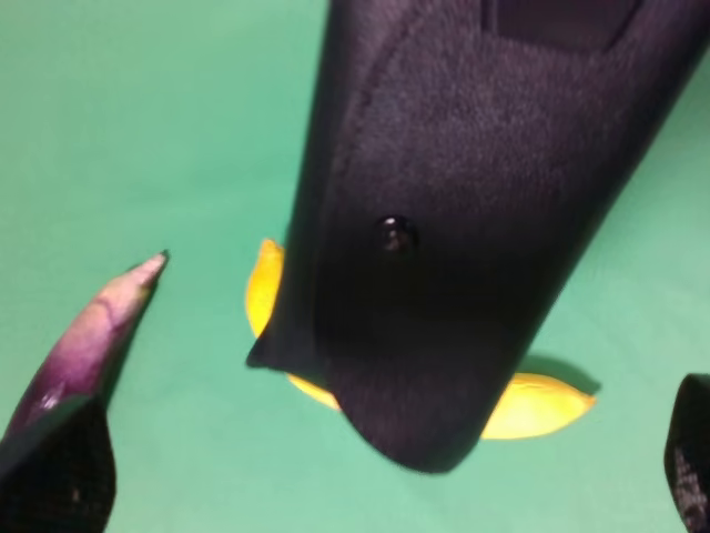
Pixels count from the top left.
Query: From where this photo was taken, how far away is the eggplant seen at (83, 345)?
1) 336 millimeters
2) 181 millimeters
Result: 1
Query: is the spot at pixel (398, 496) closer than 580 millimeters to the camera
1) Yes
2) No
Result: 1
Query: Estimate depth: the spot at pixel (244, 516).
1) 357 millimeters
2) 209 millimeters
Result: 1
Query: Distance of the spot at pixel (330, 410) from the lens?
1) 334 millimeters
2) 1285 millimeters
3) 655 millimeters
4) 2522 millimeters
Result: 1
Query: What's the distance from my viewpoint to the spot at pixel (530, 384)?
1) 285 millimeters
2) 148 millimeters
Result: 1
